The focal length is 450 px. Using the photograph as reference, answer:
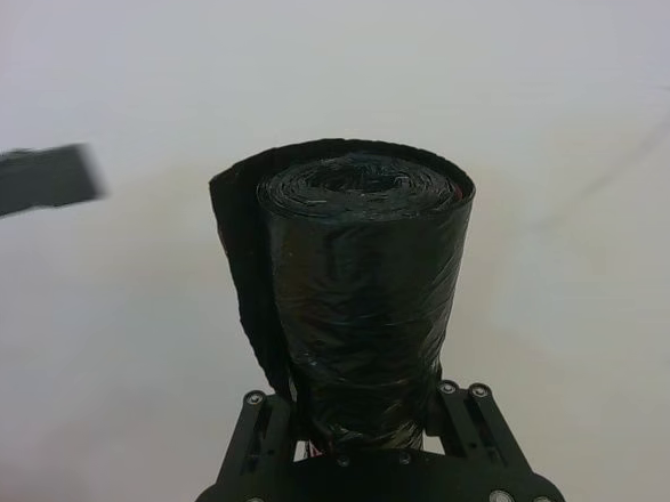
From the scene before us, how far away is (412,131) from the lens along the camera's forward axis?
0.228 meters

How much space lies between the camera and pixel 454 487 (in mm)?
100

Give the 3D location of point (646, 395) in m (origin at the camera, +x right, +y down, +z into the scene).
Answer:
(0.156, 0.072, 0.219)

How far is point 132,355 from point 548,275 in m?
0.246

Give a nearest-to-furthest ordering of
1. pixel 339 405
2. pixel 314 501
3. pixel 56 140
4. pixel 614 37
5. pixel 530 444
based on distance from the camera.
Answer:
pixel 314 501
pixel 339 405
pixel 614 37
pixel 530 444
pixel 56 140

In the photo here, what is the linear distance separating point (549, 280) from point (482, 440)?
0.122 m

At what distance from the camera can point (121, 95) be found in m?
0.256

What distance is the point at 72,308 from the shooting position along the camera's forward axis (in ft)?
0.937

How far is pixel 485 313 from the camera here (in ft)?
0.765

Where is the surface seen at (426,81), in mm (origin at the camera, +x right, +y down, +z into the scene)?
(45, -84, 222)

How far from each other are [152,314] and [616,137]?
267 mm

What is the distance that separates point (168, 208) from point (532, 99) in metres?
0.202

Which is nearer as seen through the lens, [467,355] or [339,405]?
[339,405]

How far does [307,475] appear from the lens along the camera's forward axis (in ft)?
0.354

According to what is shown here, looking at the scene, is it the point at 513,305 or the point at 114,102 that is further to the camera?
the point at 114,102

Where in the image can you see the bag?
(368, 280)

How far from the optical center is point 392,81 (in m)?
0.226

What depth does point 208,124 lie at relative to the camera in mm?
249
